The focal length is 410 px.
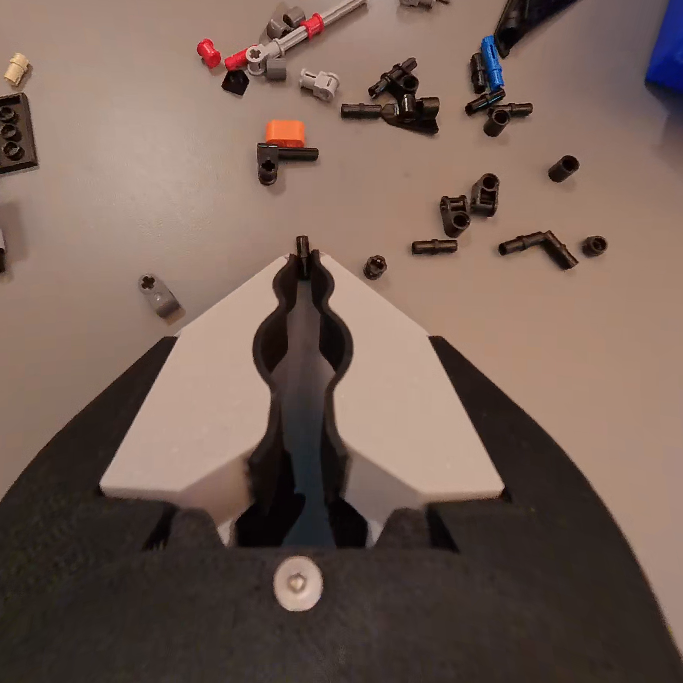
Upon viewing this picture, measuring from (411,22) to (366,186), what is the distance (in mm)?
81

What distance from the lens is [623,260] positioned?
0.548 ft

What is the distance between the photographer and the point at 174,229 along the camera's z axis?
14.9cm

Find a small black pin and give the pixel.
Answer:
[301, 248]

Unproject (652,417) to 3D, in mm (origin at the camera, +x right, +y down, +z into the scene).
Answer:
(107, 24, 161)

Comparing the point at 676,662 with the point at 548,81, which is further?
the point at 548,81

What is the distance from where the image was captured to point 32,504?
0.060 meters

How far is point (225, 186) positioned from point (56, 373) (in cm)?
9.2

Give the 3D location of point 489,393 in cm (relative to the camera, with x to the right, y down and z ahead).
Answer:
(2.8, 0.9, 8.6)

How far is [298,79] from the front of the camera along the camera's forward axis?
161mm

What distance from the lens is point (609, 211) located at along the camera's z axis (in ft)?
0.554

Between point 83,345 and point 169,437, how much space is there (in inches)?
3.76

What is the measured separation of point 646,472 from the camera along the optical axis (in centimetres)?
15.8

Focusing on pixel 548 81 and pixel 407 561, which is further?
pixel 548 81

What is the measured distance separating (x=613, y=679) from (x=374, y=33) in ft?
0.674

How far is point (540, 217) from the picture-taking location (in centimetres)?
16.6

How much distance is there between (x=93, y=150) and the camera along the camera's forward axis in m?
0.148
